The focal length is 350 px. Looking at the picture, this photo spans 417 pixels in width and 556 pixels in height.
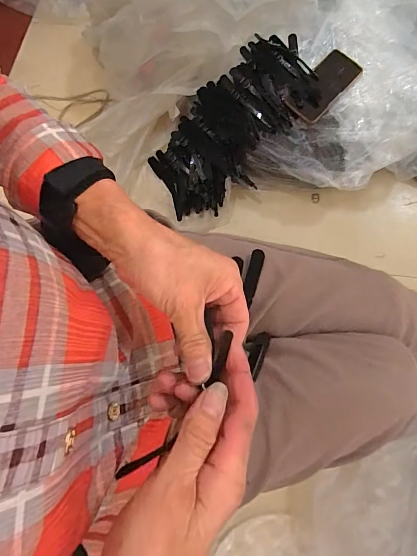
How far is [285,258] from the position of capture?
465 mm

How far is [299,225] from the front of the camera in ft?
2.564

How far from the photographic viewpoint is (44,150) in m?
0.256

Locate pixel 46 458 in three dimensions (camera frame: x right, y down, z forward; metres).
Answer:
(-0.077, 0.081, 0.213)

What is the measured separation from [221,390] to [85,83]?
0.815 metres

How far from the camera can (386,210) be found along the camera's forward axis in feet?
2.433

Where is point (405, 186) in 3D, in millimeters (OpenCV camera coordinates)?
(451, -211, 742)

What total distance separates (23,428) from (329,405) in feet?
0.955

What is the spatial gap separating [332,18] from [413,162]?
13.51 inches

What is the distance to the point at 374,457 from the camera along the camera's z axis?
608mm

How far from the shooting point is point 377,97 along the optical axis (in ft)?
1.911

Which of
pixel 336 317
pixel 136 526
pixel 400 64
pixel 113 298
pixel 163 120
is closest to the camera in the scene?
pixel 136 526

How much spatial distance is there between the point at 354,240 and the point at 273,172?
23.9cm

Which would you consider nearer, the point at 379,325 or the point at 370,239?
the point at 379,325

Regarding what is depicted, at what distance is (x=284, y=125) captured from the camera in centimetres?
62.9

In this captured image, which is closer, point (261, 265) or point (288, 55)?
point (261, 265)

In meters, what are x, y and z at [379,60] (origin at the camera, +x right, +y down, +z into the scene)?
(0.343, -0.429, 0.585)

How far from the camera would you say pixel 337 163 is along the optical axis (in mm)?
627

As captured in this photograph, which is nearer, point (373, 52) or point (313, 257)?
point (313, 257)

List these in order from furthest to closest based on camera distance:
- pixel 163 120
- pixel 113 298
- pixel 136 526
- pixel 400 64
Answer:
1. pixel 163 120
2. pixel 400 64
3. pixel 113 298
4. pixel 136 526

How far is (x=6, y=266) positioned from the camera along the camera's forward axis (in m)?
0.184

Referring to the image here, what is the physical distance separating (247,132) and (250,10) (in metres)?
0.227

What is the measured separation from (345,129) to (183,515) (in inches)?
24.38
